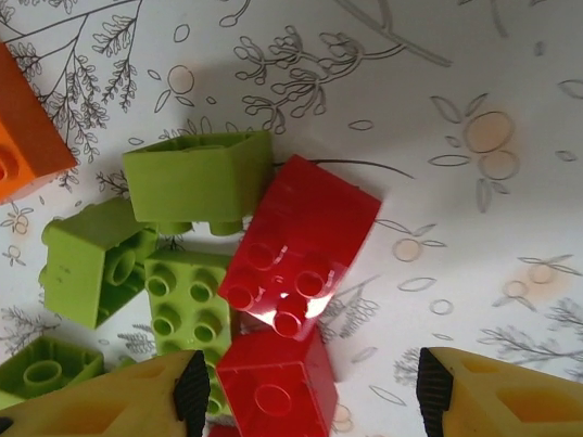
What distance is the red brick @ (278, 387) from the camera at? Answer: About 14 cm.
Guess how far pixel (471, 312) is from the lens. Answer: About 13 cm.
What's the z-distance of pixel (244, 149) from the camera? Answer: About 11 cm.
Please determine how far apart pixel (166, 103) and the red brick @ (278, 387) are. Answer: About 10 cm.
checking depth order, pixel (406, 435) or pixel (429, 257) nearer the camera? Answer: Pixel (429, 257).
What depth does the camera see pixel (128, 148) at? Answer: About 15 cm.
